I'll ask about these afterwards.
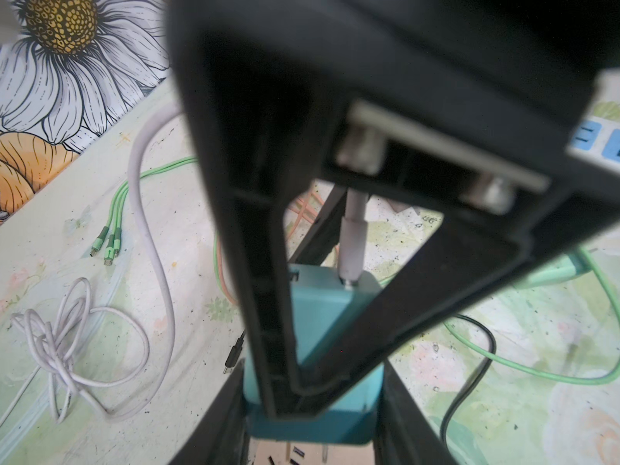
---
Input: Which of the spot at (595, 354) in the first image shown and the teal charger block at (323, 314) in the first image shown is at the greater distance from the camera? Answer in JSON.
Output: {"estimate": "spot at (595, 354) in the first image shown"}
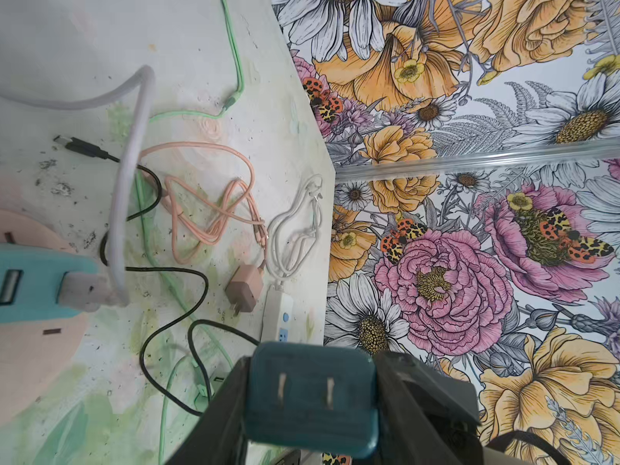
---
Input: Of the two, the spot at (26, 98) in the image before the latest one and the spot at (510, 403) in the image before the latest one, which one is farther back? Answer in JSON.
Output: {"estimate": "spot at (26, 98) in the image before the latest one"}
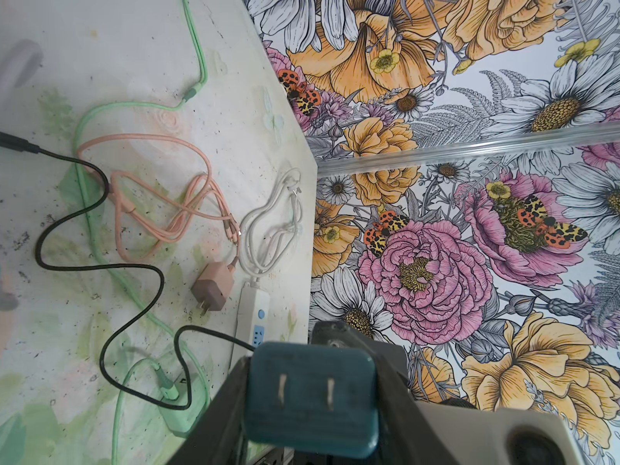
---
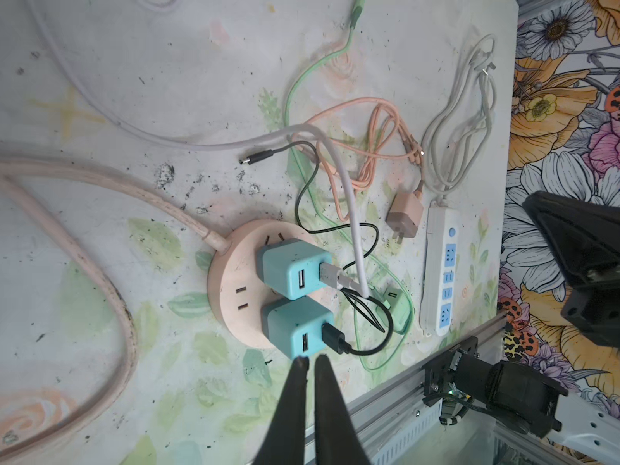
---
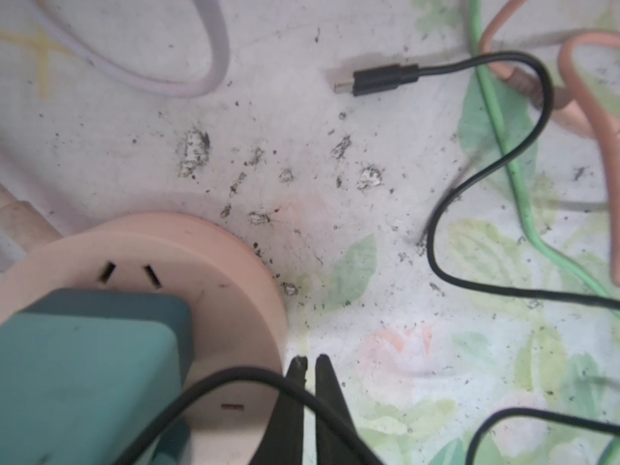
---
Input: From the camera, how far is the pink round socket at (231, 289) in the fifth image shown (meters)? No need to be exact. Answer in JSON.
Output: {"estimate_m": 0.09}
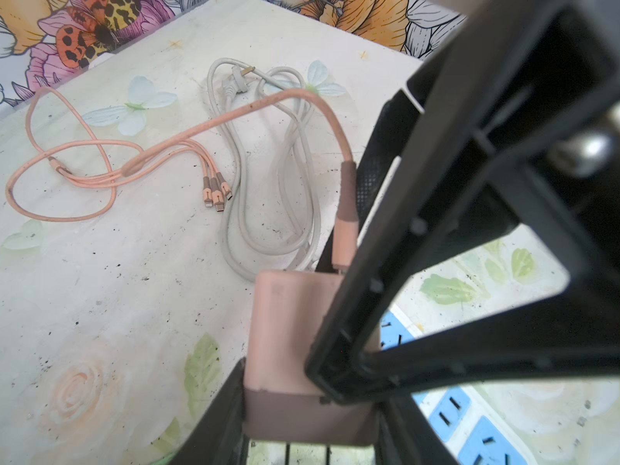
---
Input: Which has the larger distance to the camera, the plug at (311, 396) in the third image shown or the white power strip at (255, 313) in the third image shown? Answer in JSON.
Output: {"estimate": "white power strip"}
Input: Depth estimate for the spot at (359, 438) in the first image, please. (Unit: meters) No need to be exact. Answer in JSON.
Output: {"estimate_m": 0.08}
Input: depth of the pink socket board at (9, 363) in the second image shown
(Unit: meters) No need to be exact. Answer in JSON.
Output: {"estimate_m": 0.13}
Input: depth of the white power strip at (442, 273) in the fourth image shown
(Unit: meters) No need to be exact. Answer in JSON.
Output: {"estimate_m": 0.40}
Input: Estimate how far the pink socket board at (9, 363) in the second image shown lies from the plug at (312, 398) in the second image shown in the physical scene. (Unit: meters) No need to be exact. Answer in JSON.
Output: {"estimate_m": 0.16}
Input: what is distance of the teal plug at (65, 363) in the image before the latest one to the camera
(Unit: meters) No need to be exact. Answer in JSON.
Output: {"estimate_m": 0.06}
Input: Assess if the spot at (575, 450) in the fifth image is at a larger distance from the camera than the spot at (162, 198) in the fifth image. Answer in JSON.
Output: {"estimate": true}
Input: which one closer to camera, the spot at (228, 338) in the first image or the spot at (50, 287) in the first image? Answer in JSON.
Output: {"estimate": "spot at (228, 338) in the first image"}
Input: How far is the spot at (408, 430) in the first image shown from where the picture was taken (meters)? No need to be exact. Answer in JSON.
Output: {"estimate_m": 0.06}
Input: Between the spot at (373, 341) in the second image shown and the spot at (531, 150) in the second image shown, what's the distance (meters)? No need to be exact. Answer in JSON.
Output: {"estimate_m": 0.72}
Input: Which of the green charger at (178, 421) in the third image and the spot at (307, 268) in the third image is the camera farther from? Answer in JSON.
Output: {"estimate": "spot at (307, 268) in the third image"}
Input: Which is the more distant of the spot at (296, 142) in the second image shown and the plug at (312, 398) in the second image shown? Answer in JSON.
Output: {"estimate": "spot at (296, 142) in the second image shown"}
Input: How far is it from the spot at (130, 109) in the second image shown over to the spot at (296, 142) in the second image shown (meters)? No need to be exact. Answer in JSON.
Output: {"estimate_m": 0.39}
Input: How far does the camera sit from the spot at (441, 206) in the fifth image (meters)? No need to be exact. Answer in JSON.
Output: {"estimate_m": 0.11}
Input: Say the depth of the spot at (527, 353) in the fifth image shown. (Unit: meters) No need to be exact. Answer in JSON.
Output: {"estimate_m": 0.13}
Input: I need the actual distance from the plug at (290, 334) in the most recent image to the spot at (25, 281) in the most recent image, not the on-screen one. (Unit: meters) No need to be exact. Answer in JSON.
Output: {"estimate_m": 0.30}
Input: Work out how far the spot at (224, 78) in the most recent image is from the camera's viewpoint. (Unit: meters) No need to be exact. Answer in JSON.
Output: {"estimate_m": 0.38}
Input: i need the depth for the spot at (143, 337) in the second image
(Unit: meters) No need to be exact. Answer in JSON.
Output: {"estimate_m": 0.23}
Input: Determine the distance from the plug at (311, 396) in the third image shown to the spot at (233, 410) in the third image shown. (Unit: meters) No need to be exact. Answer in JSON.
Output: {"estimate_m": 0.02}
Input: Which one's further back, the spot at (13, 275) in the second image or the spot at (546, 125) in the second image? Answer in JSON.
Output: {"estimate": "spot at (546, 125) in the second image"}
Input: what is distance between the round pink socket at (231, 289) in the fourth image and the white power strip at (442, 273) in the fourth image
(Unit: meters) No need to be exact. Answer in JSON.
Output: {"estimate_m": 0.33}
